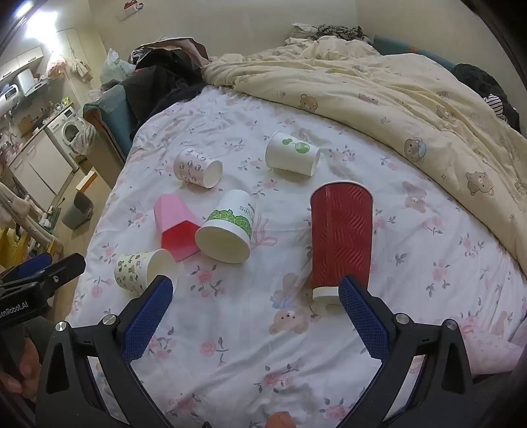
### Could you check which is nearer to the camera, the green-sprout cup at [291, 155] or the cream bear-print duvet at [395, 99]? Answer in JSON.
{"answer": "green-sprout cup"}

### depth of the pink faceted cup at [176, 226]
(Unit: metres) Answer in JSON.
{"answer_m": 0.241}

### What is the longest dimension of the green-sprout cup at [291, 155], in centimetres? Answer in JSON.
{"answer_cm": 8.9}

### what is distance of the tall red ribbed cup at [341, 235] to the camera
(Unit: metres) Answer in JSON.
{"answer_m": 0.198}

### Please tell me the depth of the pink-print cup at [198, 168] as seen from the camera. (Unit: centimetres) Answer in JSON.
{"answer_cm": 32.8}

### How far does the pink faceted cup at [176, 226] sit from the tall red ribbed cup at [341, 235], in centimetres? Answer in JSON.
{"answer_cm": 19.3}

